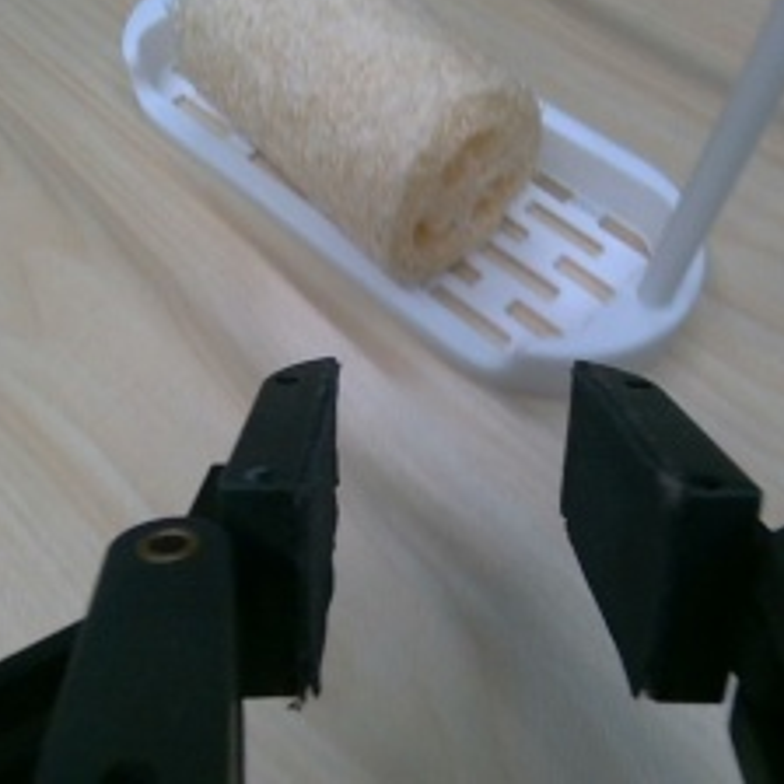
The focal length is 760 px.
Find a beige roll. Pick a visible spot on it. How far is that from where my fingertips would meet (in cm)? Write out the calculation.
Where the fingertips would meet: at (436, 422), depth ≈ 11.2 cm
Beige roll: at (390, 124), depth ≈ 14.8 cm
Forward = object depth - fingertip depth = 14.8 - 11.2 = 3.6 cm
Right of the fingertips ≈ -0.6 cm
Down from the fingertips ≈ -5.5 cm
Total distance = √(forward² + right² + down²) = √(3.6² + (-0.6)² + (-5.5)²) = 6.6 cm
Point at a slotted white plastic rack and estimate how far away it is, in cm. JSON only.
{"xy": [582, 285], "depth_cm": 17.8}
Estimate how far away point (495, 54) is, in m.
0.224
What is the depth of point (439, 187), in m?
0.153
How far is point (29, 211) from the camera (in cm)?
19.2
